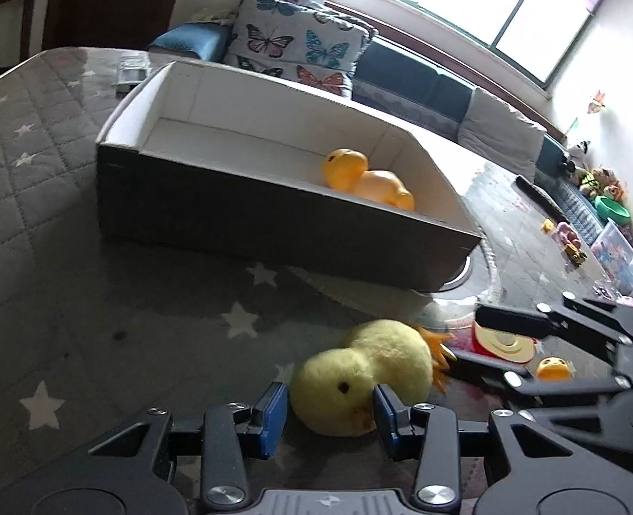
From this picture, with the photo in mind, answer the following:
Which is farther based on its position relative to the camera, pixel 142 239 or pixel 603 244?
pixel 603 244

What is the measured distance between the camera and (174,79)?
310 millimetres

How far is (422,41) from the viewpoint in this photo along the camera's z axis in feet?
6.544

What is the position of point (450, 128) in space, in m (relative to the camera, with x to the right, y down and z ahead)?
(0.771, -0.777, 1.929)

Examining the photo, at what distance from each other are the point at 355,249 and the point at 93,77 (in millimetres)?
457

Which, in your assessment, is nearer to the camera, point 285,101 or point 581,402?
point 581,402

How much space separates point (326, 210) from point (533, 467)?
187mm

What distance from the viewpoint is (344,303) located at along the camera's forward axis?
10.16 inches

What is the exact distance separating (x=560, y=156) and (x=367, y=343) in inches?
101.27

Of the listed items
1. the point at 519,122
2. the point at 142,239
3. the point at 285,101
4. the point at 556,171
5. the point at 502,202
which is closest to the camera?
the point at 142,239

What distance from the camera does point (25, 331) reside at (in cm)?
15.3

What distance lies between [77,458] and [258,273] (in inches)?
7.56

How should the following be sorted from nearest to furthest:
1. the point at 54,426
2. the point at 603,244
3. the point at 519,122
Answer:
the point at 54,426
the point at 603,244
the point at 519,122

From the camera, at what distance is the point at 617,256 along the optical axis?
1.505m

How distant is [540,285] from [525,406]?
0.326m

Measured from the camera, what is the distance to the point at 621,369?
0.442 ft

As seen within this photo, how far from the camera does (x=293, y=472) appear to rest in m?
0.158

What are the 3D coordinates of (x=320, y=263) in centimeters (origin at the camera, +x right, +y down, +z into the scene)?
(0.3, 0.5, 26.3)

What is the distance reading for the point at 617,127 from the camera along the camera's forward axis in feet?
5.707

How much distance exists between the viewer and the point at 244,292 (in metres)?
0.232

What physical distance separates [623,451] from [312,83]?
5.400 feet

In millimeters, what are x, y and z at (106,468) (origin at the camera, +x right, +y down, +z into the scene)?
(-47, 44, 59)

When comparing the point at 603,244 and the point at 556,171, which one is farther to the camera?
the point at 556,171
